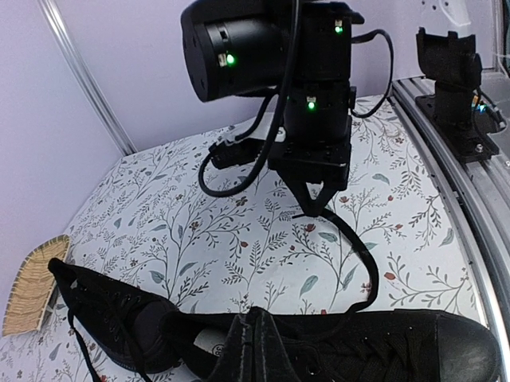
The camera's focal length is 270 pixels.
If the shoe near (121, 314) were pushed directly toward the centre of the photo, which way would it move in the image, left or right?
Right.

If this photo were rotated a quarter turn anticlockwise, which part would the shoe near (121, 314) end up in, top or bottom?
Bottom.

